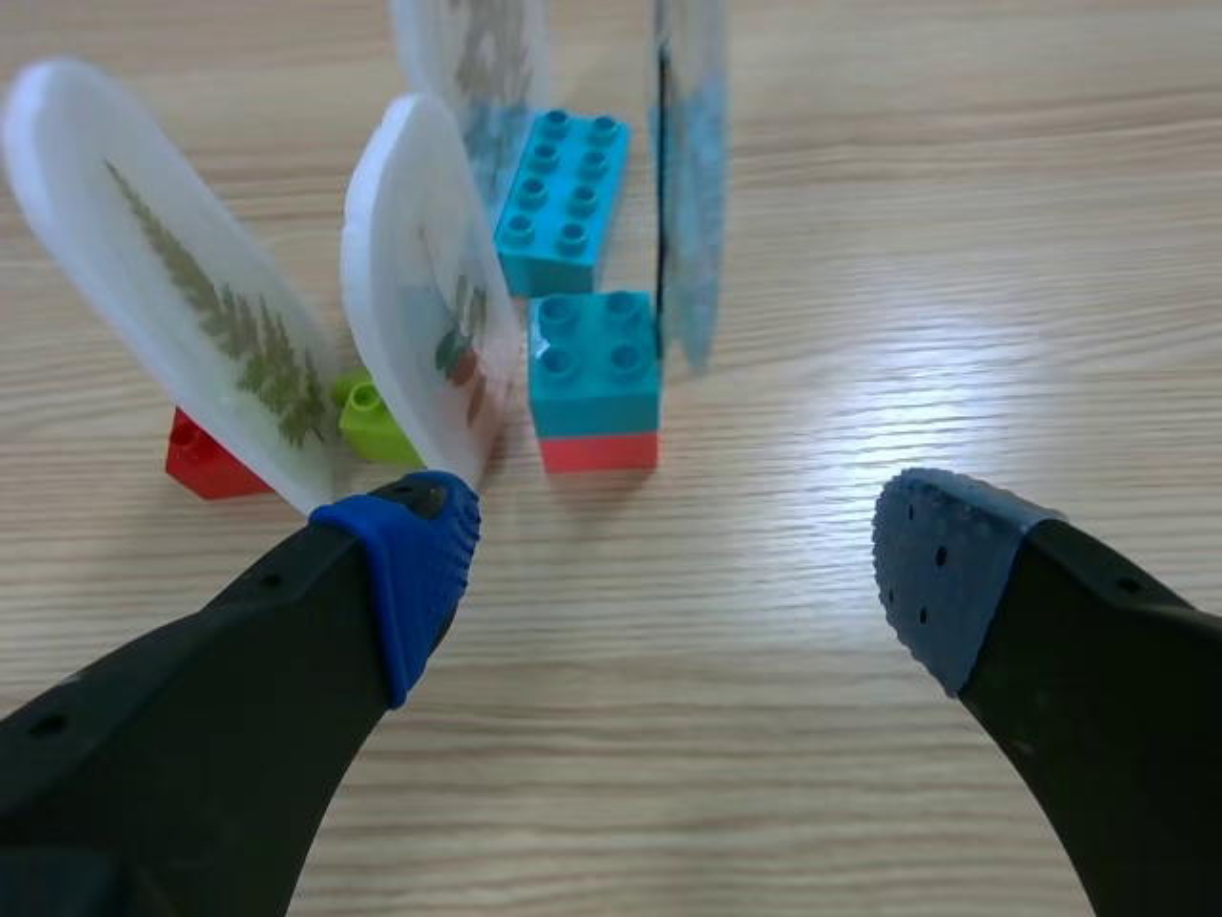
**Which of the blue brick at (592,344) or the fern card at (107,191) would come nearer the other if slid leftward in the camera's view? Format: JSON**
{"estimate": "the blue brick"}

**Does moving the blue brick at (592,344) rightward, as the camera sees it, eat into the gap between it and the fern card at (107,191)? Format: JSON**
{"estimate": "no"}

